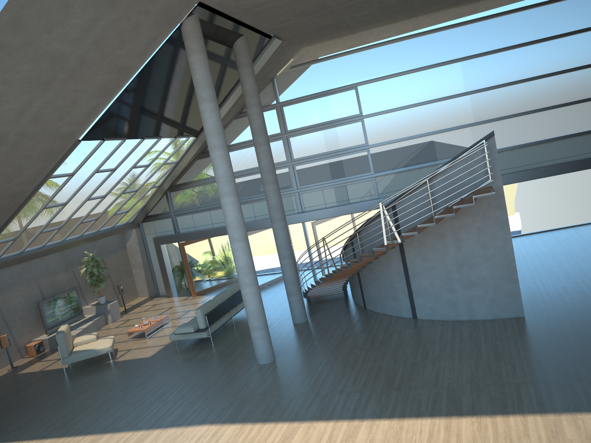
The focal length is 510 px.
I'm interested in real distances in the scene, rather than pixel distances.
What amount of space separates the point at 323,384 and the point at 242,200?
9029mm

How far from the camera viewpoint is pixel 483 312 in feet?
33.4

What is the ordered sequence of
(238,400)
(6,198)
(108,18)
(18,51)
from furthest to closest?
(6,198)
(238,400)
(108,18)
(18,51)

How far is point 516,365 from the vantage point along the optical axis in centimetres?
803

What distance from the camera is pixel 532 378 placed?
754 cm

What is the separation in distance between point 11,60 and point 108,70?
208 centimetres

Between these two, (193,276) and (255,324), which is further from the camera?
(193,276)

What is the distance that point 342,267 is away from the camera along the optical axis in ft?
35.1

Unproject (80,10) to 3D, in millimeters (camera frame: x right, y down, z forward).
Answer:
(-3176, -3116, 7561)

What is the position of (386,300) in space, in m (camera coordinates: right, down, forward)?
(2.08, 1.80, 11.63)

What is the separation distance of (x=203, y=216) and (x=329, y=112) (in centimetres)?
569

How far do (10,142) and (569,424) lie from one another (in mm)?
9788

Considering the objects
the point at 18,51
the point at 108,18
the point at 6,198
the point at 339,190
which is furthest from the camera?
the point at 339,190

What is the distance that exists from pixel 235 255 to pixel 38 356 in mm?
8221

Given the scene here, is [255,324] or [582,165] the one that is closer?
[255,324]

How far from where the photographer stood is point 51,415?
1006 cm

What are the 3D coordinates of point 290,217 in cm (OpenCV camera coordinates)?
(-17, -14, 1611)

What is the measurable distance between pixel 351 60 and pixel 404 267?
280 inches

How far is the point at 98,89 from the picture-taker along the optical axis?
967 centimetres

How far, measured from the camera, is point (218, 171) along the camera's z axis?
391 inches

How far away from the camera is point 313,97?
1553cm

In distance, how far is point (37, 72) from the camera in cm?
809
